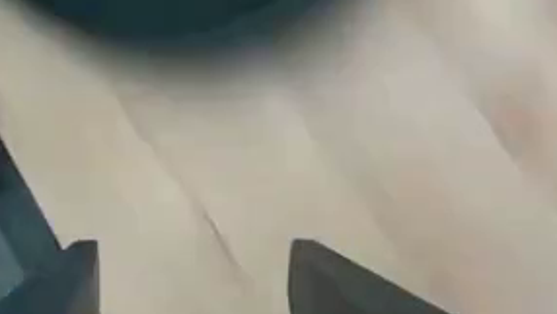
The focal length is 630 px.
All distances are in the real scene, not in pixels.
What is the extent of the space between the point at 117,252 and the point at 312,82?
0.302 ft

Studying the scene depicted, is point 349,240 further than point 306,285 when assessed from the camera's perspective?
Yes

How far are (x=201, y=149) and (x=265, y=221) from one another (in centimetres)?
3.4

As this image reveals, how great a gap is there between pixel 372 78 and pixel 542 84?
4.8cm

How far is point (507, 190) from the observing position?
0.210 m

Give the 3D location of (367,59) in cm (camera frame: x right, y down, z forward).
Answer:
(2.7, -3.2, 21.7)

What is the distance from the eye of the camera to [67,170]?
0.760ft

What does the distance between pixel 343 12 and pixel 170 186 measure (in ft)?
0.274

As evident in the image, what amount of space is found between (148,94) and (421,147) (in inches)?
3.71

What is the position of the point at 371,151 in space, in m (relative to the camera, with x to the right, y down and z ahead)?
(0.028, -0.002, 0.216)

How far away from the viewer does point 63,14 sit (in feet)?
0.704

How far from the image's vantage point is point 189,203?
0.735 ft

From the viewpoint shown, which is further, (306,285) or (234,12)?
(234,12)

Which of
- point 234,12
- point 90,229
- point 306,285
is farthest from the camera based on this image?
point 90,229

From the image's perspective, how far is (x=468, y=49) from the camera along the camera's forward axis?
0.213 m

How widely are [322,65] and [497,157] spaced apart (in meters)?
0.060

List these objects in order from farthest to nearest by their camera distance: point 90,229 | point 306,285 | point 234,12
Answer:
point 90,229 → point 234,12 → point 306,285

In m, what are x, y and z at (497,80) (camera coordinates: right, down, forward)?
(0.065, -0.023, 0.211)

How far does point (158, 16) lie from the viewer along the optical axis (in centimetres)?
20.6

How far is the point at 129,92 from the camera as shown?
0.229 metres

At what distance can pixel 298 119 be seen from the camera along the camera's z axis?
220 mm

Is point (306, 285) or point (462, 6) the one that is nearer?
point (306, 285)

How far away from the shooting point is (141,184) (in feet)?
0.744
